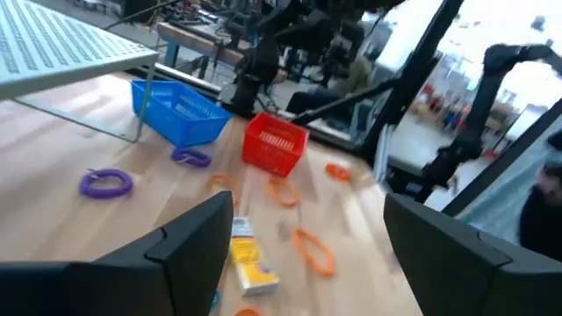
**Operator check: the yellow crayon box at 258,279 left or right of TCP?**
Left

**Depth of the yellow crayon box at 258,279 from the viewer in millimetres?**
~279 millimetres

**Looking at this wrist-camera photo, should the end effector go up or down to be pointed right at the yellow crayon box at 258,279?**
Down

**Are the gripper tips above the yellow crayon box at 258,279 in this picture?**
Yes

